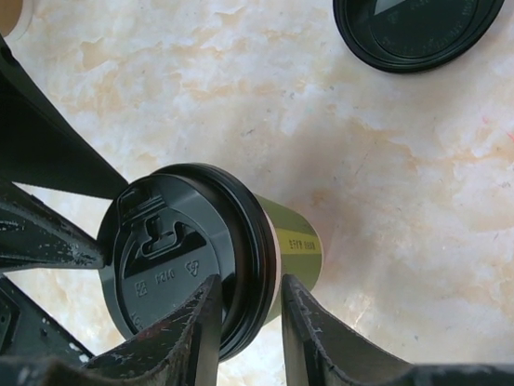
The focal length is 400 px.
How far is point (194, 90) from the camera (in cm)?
31.7
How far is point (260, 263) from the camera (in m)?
0.155
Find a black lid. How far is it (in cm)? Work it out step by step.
Position in the image: (405, 34)
Endpoints: (342, 36), (481, 36)
Size in the image = 481 − 342 = 139 px
Actual size ≈ 7.6 cm
Distance = focal length × actual size ÷ size in the image = 400 × 7.6 ÷ 139 = 21.9 cm
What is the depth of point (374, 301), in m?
0.249
